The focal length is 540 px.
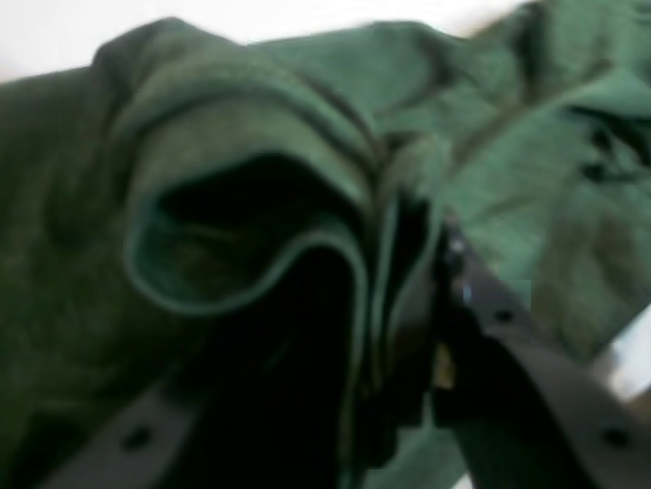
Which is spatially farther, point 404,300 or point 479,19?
point 479,19

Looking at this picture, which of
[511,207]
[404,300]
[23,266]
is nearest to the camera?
[404,300]

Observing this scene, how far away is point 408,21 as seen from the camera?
0.206 m

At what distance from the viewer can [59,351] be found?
13.6 cm

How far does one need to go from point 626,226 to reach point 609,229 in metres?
0.015

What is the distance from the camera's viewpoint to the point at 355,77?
20.1 centimetres

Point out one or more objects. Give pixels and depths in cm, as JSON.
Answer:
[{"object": "t-shirt", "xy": [531, 149], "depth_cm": 21.6}]

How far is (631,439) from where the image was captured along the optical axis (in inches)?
2.29

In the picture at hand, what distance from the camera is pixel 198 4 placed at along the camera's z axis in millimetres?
175

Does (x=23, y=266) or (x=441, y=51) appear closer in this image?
(x=23, y=266)

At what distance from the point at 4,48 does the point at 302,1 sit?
9.2 centimetres

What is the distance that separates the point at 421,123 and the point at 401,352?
0.131m

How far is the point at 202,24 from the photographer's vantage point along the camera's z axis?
6.93 inches

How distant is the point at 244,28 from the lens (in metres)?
0.182

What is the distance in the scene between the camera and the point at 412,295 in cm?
9.8

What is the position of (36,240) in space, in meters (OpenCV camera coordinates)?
(-0.068, -0.001, 0.136)

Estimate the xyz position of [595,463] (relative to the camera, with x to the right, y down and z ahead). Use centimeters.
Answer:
(2.9, 2.4, 5.4)

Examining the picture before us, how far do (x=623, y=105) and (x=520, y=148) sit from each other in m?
0.056
